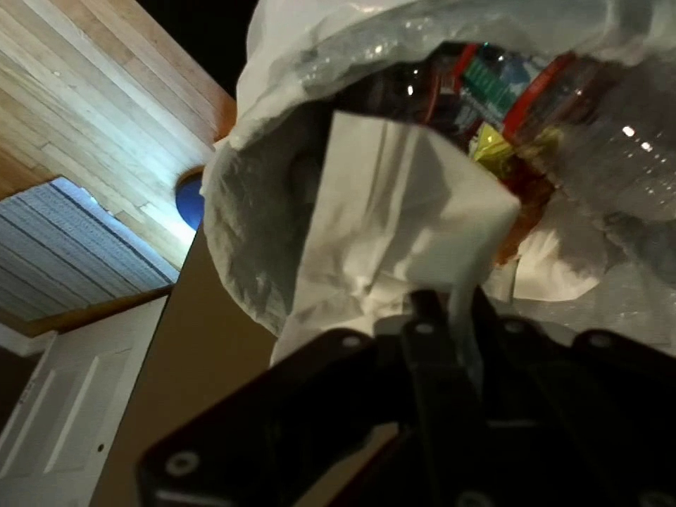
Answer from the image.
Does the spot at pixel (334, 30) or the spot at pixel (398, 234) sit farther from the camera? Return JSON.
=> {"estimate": "spot at pixel (334, 30)"}
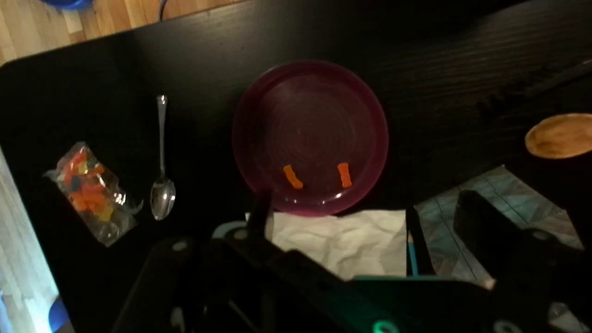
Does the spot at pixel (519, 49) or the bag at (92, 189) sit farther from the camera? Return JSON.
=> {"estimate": "bag at (92, 189)"}
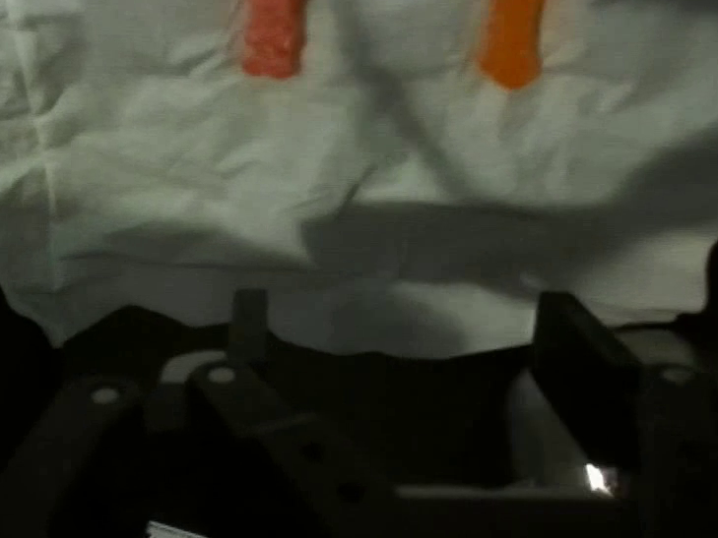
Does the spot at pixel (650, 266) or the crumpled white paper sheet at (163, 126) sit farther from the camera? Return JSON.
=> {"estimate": "spot at pixel (650, 266)"}
